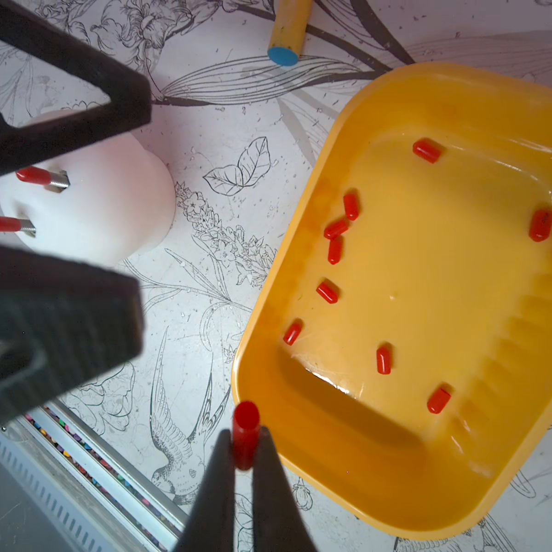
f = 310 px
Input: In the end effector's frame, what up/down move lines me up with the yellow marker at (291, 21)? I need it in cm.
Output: 13.9 centimeters up
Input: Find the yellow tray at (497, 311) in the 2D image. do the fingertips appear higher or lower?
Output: lower
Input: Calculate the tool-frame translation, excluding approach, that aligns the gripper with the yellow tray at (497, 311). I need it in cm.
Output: 17.7 centimeters right / 3.3 centimeters down
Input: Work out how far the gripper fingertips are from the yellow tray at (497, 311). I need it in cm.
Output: 21.7 centimeters
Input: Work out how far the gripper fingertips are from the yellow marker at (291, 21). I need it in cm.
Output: 26.6 centimeters
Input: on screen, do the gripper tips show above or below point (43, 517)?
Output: above
